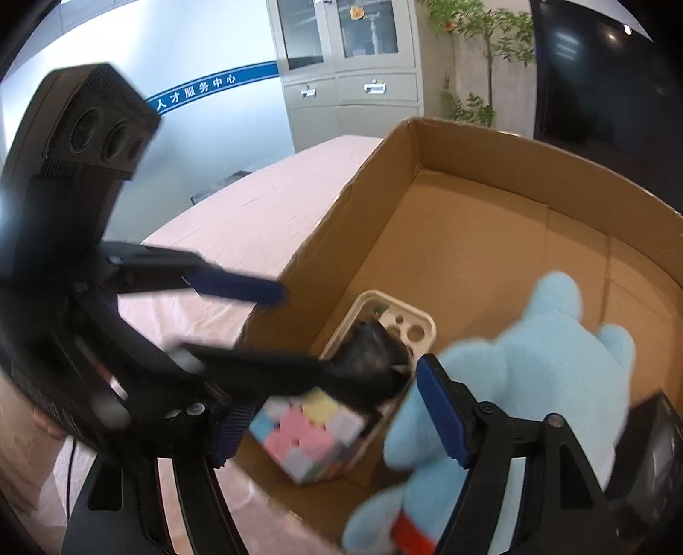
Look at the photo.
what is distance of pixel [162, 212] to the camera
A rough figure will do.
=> It's 1132 millimetres away.
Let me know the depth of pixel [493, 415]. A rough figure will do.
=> 67 millimetres.
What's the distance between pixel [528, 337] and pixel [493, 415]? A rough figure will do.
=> Just about 74 millimetres.
